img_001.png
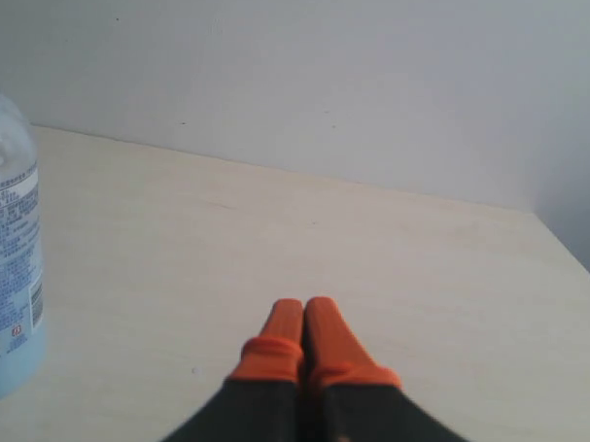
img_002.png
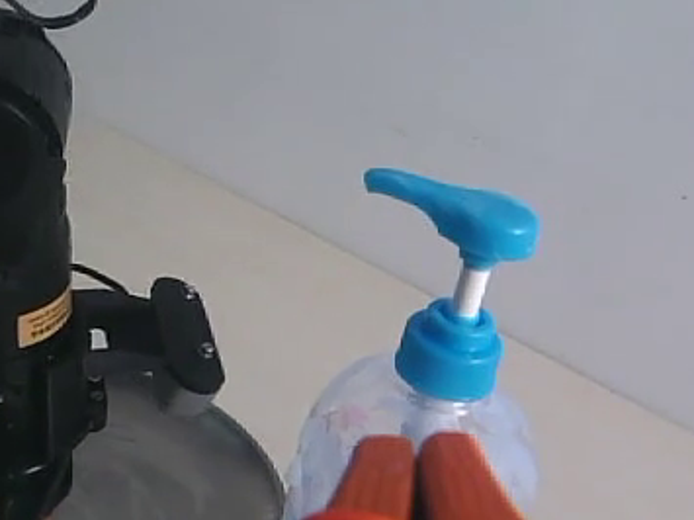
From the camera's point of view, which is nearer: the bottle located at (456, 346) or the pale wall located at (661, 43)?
The bottle
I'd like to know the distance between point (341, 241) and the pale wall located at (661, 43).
32.4 cm
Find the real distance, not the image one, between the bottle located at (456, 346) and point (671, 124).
36.5 cm
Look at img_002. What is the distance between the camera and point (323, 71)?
76.7 cm
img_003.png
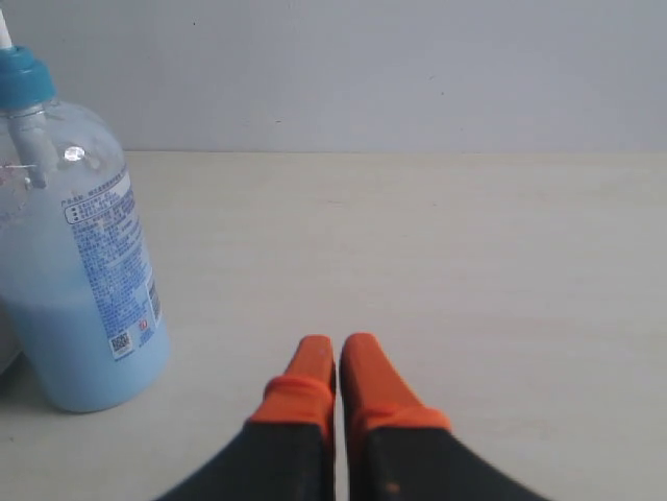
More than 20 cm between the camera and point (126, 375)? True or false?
True
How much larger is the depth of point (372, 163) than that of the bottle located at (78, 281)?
36.2 cm
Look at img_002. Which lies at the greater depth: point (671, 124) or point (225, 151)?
Point (225, 151)
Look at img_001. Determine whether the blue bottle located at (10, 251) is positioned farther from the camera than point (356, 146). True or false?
False
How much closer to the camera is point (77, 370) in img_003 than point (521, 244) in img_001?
32.7 cm
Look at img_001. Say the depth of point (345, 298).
47.2 cm
